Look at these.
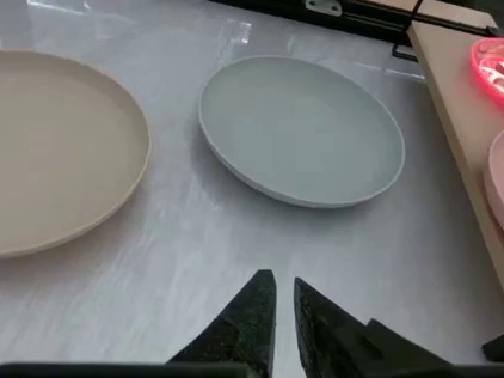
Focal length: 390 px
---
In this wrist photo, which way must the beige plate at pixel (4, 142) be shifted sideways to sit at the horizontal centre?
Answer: right
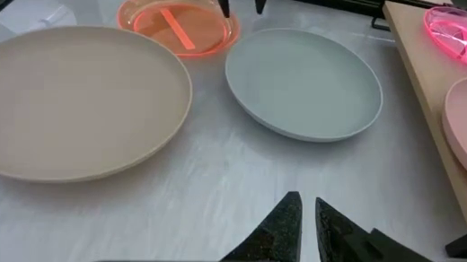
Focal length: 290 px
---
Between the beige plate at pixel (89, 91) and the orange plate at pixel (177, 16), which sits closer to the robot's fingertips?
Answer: beige plate
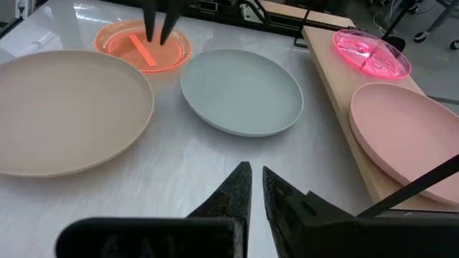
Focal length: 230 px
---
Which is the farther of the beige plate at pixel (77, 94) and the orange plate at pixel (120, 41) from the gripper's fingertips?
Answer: orange plate
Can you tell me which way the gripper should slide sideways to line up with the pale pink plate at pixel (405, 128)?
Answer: right
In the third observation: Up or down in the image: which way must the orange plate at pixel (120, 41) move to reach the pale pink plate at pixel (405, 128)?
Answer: down
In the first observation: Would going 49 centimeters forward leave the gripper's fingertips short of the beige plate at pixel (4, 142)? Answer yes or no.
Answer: No.
